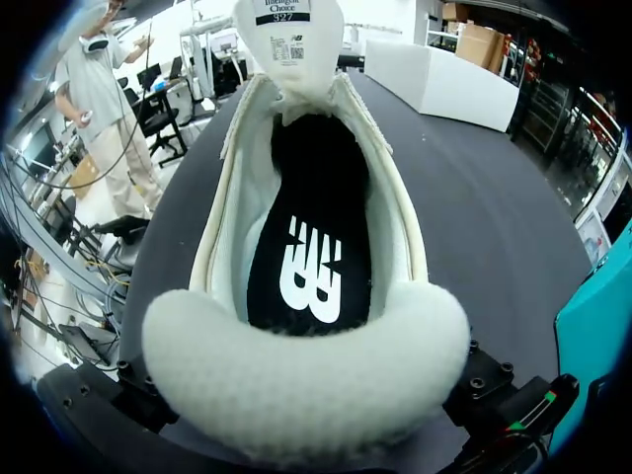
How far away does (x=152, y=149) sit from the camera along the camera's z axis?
1.59 meters

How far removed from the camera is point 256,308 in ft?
0.29

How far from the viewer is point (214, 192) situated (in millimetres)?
193

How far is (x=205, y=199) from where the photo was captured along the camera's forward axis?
0.19m

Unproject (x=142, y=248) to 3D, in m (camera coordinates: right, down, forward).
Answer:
(-0.173, 0.016, 0.155)

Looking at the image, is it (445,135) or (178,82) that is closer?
(445,135)

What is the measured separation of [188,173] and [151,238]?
100 mm

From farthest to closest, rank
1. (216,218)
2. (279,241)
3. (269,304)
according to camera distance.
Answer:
(279,241), (269,304), (216,218)

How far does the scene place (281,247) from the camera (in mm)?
108

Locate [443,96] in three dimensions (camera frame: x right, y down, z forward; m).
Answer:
(0.248, -0.265, 0.286)

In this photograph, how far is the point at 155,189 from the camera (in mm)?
1102

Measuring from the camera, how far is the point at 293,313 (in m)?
0.09

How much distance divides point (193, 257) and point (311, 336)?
12.2cm

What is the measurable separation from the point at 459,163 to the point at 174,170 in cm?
203.8

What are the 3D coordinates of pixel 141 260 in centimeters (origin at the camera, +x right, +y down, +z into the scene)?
(-16.7, 2.7, 14.7)

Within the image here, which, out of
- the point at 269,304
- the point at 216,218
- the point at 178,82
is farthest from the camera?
the point at 178,82

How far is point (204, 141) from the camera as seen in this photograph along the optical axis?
0.27 metres

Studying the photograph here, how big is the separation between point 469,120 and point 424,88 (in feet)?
0.50

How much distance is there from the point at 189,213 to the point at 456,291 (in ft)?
0.80

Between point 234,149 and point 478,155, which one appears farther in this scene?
point 478,155

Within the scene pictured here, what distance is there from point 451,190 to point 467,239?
0.216ft

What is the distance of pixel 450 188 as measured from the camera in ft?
0.63
